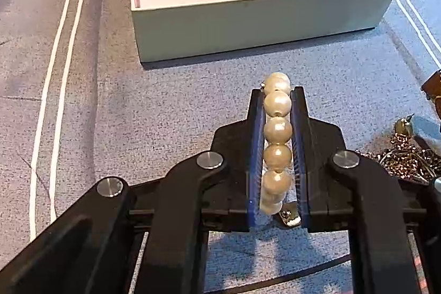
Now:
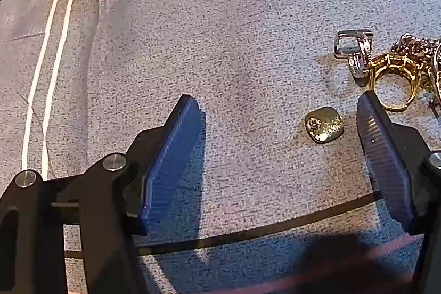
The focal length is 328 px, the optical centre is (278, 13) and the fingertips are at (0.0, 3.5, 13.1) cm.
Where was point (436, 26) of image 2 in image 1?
[379, 143]
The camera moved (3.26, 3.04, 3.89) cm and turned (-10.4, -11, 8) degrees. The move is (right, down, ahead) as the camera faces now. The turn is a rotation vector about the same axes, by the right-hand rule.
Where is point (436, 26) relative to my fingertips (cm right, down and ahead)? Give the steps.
Match in image 1: (379, 143)
Lens distortion: too large to triangulate
Depth ≈ 15.0 cm
Right of the camera ≈ 7.9 cm
Down from the camera ≈ 0.6 cm
Offset = (right, down, depth) − fingertips = (7.9, 0.6, 15.0) − (0.0, 3.5, 13.1) = (7.9, -2.9, 1.9) cm
Would closing now pinch that exact spot? no
